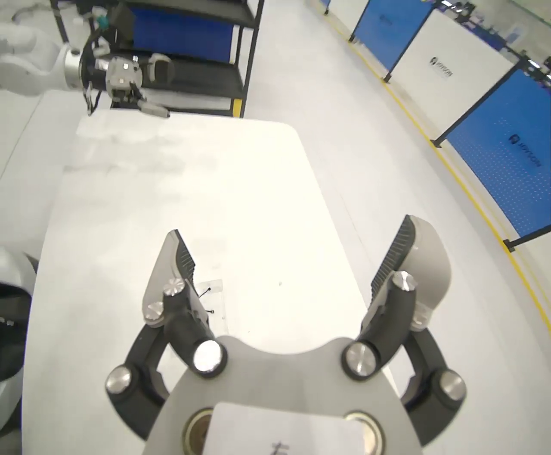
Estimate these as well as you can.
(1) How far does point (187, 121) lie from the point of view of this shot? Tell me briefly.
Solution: In camera coordinates, point (187, 121) has a depth of 59 cm.
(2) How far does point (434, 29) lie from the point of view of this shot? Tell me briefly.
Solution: In camera coordinates, point (434, 29) has a depth of 244 cm.
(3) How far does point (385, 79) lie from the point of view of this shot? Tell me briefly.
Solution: In camera coordinates, point (385, 79) has a depth of 322 cm.
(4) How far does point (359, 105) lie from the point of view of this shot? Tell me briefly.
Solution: In camera coordinates, point (359, 105) has a depth of 260 cm.
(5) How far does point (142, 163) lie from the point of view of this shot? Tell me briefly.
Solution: In camera coordinates, point (142, 163) has a depth of 47 cm.
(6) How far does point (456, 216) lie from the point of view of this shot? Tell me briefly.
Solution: In camera coordinates, point (456, 216) has a depth of 196 cm.
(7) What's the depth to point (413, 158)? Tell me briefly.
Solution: In camera coordinates, point (413, 158) has a depth of 228 cm.
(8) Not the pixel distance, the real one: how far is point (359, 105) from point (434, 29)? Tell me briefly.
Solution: The estimated distance from point (434, 29) to point (359, 105) is 142 cm.
